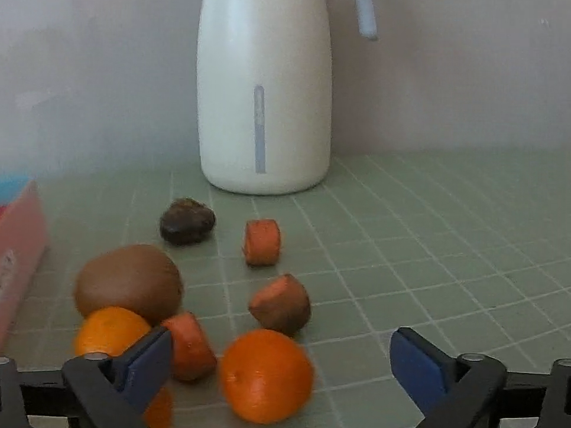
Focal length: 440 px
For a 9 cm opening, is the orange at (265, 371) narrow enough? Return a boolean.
true
